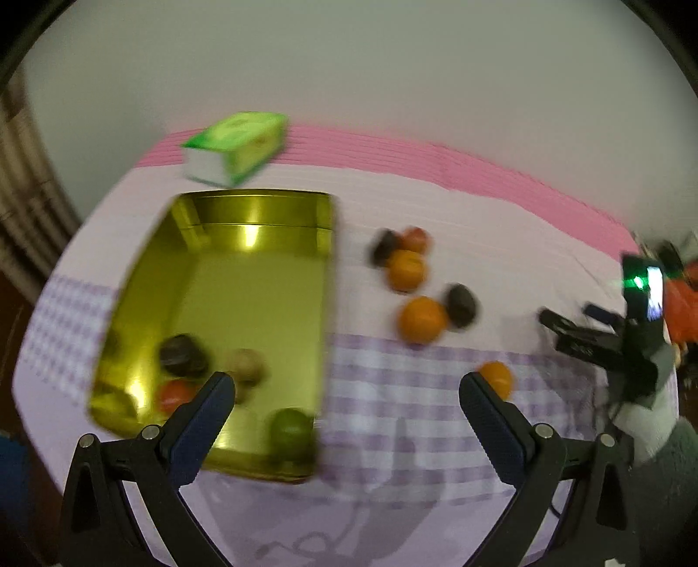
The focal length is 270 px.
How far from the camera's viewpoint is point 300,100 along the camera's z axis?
37.9cm

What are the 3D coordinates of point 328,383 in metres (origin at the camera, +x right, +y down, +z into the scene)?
(-0.014, 0.065, 0.194)

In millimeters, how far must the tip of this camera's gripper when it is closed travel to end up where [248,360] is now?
86

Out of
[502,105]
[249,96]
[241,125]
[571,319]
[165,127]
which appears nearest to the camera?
[571,319]

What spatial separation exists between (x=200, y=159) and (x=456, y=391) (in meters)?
0.390

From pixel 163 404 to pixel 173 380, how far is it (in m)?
0.022

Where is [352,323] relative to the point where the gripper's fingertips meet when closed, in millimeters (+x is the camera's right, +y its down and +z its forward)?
(5, -13, 93)

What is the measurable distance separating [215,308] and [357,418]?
0.493 ft

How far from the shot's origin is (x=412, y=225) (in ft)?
0.967

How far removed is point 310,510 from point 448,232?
308 mm

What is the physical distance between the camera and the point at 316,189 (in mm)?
315

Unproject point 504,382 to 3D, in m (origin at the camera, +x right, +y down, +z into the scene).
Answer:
(0.120, 0.065, 0.173)

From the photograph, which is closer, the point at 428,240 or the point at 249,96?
the point at 428,240

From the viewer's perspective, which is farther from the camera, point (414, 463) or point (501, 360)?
point (501, 360)

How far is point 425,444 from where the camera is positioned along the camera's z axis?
0.570 ft

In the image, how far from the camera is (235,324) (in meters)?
0.211

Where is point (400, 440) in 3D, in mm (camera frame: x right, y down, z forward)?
(39, 105, 175)

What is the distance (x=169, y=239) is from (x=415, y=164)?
1.163 ft

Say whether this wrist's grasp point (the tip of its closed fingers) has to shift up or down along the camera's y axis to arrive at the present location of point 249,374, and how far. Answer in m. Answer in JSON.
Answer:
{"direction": "down", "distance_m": 0.020}

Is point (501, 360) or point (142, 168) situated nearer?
point (501, 360)

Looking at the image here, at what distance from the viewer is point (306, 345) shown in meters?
0.209

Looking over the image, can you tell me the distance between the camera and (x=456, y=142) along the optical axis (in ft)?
1.335

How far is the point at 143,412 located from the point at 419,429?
22.2 centimetres

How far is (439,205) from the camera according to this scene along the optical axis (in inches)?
12.67

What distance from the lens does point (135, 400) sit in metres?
0.162

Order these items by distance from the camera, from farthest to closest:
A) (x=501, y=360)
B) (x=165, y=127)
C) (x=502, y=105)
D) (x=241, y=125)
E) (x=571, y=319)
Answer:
(x=165, y=127) → (x=502, y=105) → (x=241, y=125) → (x=571, y=319) → (x=501, y=360)

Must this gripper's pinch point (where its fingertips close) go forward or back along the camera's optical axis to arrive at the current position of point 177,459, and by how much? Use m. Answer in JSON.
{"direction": "back", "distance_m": 0.075}
